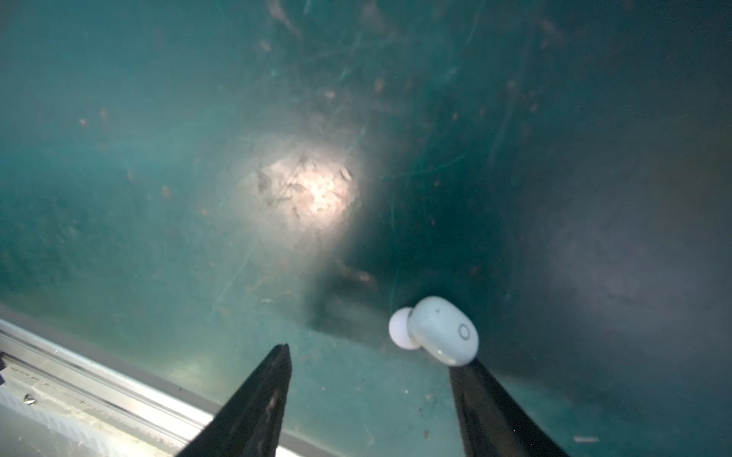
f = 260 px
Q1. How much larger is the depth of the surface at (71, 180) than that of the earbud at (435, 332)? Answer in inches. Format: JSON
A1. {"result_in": 1.1}

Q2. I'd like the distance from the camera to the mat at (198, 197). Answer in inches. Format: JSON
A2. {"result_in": 3.7}

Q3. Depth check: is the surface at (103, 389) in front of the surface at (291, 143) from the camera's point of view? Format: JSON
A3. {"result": false}

